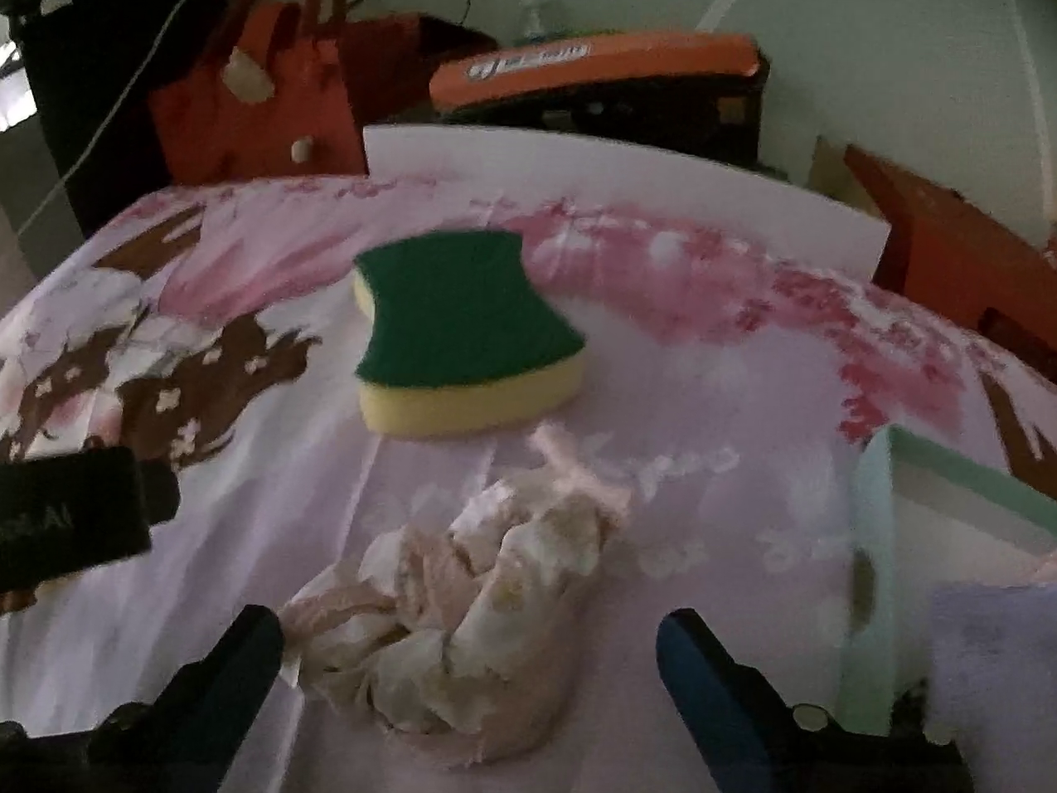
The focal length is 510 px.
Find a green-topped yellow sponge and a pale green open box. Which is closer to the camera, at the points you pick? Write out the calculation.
Green-topped yellow sponge: at (469, 334), depth ≈ 16.4 cm
Pale green open box: at (870, 546), depth ≈ 11.9 cm
Comparison: 11.9 < 16.4
Answer: pale green open box
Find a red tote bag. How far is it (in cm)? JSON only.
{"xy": [258, 105], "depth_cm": 37.2}
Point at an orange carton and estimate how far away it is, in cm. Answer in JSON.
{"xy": [597, 70], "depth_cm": 24.9}
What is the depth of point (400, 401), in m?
0.158
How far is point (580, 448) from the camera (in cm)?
16.8
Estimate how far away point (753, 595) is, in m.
0.130
